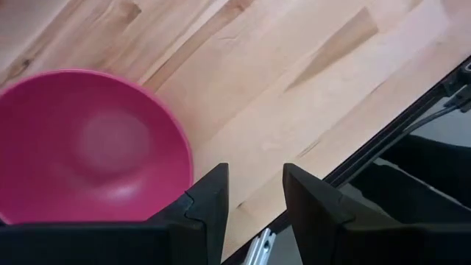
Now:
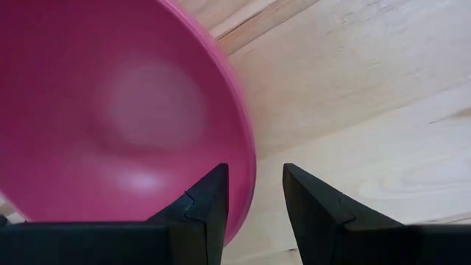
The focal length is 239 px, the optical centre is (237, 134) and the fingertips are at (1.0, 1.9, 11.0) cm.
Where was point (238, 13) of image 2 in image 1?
[154, 64]
